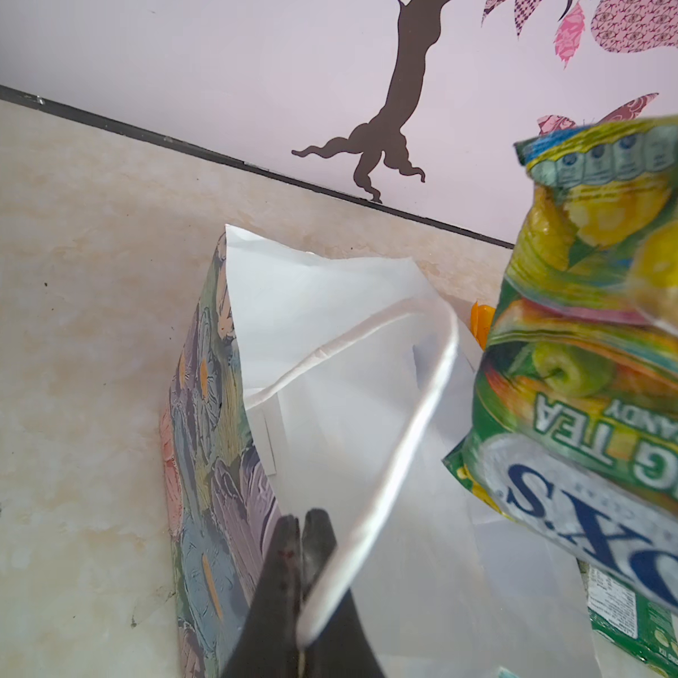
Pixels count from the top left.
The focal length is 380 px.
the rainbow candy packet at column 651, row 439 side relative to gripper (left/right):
Right.
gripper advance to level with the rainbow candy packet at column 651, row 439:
0.7 in.
